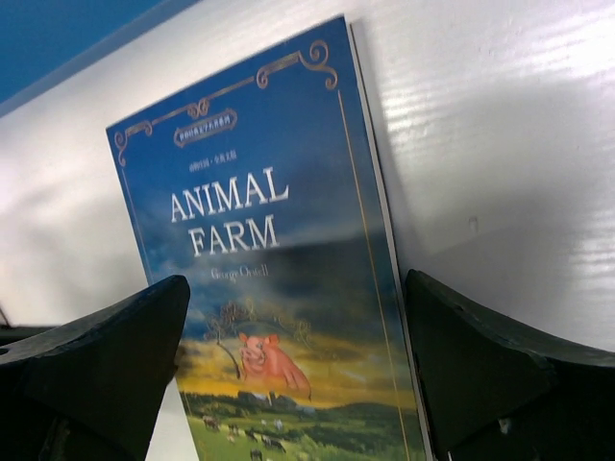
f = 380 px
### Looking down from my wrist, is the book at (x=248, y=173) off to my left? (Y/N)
Y

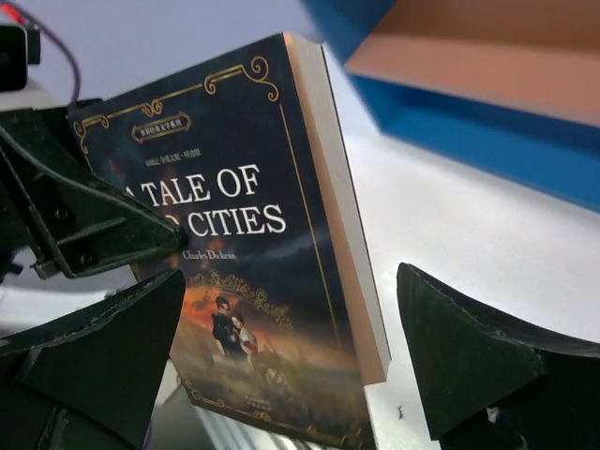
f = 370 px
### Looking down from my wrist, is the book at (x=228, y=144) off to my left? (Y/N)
Y

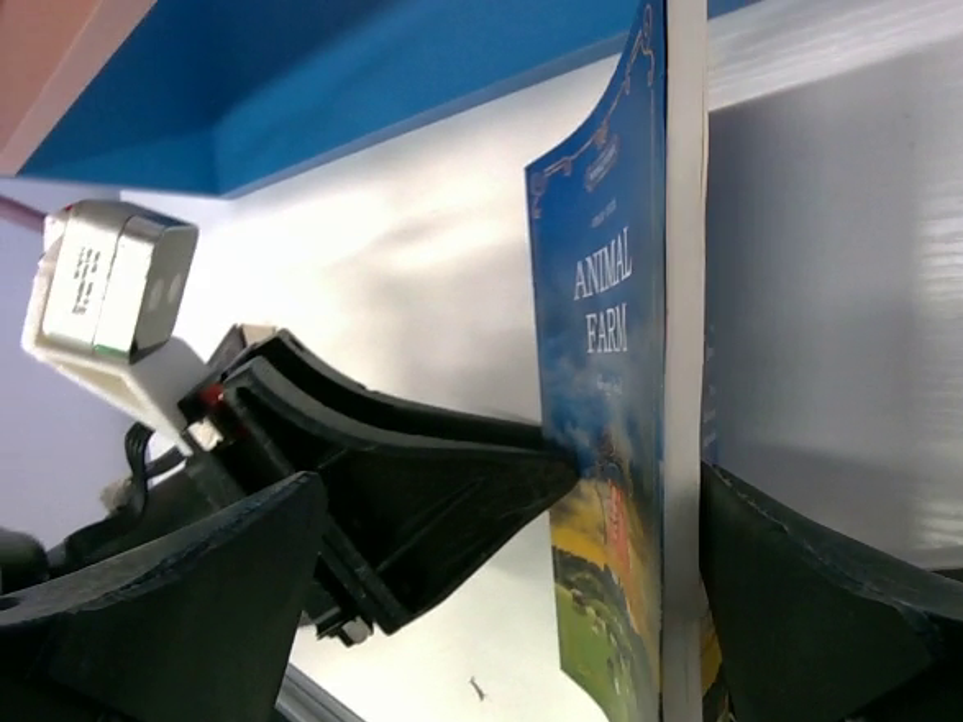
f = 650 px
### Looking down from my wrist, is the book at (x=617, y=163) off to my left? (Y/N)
N

